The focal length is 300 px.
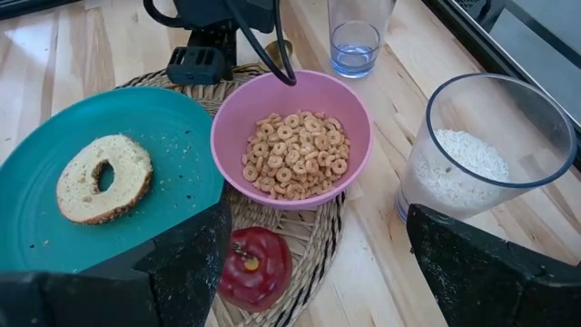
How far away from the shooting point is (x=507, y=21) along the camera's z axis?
1.521 metres

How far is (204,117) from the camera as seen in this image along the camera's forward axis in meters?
0.347

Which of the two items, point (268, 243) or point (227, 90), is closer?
point (268, 243)

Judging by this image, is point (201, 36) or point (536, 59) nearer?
point (201, 36)

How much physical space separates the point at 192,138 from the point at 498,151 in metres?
0.316

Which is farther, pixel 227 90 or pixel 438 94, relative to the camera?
pixel 227 90

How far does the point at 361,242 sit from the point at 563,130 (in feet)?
0.611

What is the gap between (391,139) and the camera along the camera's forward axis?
363 mm

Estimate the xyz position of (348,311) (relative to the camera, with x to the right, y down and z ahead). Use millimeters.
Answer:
(50, 137, 274)

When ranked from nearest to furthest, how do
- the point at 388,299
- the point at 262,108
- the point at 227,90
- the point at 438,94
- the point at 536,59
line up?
the point at 438,94, the point at 388,299, the point at 262,108, the point at 227,90, the point at 536,59

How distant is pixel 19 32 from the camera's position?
523 mm

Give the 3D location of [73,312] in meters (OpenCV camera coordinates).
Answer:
(-0.030, 0.020, 0.039)

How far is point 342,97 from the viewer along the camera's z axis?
328 mm

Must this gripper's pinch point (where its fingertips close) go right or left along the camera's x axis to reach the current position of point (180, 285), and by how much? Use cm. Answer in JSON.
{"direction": "left", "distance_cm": 3.7}

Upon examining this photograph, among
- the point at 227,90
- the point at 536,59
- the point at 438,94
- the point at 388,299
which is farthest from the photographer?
the point at 536,59

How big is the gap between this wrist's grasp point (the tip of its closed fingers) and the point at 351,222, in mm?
214

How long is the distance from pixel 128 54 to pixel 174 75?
0.233m

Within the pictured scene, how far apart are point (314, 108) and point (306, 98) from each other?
1.6cm

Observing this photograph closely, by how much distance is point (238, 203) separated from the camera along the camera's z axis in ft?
1.071

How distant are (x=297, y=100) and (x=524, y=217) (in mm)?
277

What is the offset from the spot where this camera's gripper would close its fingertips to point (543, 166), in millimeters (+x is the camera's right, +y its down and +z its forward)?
(157, -18, 86)

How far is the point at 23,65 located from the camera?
477 millimetres

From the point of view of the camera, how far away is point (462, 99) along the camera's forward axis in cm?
22.2

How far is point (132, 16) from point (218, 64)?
13.73 inches

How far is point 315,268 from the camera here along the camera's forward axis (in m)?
0.289

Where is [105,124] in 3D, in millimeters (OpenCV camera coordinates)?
(-239, -51, 367)

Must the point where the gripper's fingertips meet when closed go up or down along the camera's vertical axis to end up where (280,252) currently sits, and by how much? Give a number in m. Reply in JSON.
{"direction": "down", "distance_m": 0.051}
